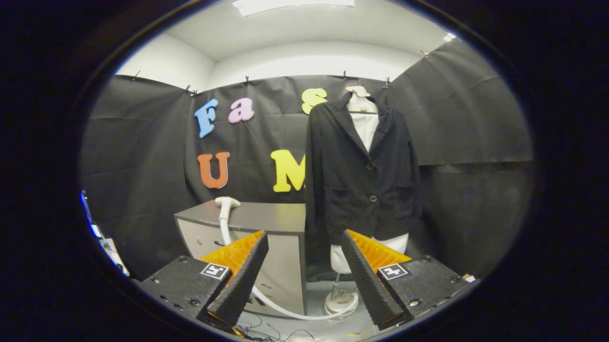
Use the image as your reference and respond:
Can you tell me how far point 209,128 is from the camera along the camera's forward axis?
0.924 meters

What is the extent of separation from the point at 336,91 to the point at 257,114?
0.619 metres

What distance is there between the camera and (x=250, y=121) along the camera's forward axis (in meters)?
0.960

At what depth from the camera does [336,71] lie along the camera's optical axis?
3.280ft

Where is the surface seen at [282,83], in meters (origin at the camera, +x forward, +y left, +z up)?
(0.955, 0.196, 0.784)

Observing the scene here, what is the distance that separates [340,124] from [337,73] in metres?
0.922

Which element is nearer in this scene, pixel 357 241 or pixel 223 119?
pixel 357 241

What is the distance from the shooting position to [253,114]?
955 millimetres

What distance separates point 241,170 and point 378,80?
1.445 meters

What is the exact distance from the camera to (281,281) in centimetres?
42.3

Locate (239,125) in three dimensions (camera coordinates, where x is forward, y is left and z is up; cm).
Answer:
(95.5, 48.8, 39.3)

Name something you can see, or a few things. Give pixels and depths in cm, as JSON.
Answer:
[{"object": "grey cabinet", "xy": [266, 218], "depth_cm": 51.0}, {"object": "white mannequin", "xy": [364, 125], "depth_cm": 53.0}]

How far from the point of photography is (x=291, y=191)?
39.62 inches

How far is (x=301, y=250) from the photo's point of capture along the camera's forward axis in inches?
16.31

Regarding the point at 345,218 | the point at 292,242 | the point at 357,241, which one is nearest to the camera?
the point at 357,241

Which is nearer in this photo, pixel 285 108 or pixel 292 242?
pixel 292 242

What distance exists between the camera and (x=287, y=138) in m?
0.978

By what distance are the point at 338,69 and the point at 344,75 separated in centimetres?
10.8
